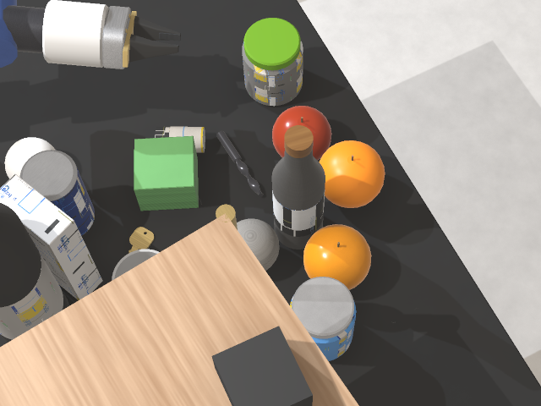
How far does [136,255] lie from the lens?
1.196m

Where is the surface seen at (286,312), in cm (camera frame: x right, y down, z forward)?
(1.5, 9.7, 92.2)

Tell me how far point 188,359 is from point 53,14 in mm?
487

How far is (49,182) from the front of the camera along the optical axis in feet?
3.905

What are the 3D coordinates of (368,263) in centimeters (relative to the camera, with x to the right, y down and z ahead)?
(11.3, 7.0, 121.5)

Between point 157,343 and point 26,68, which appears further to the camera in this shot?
point 26,68

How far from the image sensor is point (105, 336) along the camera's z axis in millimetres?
916

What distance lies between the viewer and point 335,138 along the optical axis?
4.409 feet

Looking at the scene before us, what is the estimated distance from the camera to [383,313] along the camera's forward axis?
124.3 centimetres

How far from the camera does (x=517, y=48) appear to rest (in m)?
2.414

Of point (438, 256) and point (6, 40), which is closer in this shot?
point (6, 40)

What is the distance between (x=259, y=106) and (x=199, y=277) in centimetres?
47.2

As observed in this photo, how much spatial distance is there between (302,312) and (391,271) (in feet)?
0.558

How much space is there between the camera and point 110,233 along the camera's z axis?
4.250 feet

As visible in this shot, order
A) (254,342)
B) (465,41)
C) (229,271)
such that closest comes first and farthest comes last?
(254,342) → (229,271) → (465,41)

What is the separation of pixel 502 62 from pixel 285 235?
1309 millimetres

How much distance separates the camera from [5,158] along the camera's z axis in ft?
4.233
